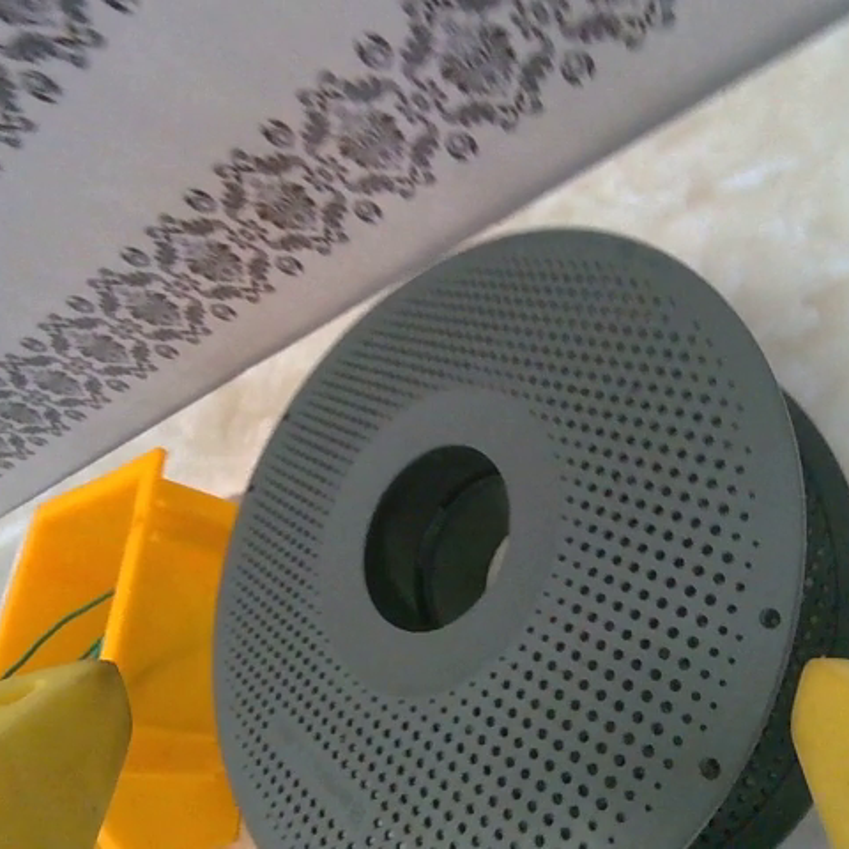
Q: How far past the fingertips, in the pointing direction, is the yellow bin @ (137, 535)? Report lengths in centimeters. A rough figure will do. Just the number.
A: 17
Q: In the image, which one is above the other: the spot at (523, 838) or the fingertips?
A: The fingertips
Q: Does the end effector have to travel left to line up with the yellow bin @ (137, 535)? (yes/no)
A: Yes
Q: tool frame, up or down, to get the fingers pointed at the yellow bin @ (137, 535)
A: down
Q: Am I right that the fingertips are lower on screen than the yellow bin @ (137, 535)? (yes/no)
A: Yes
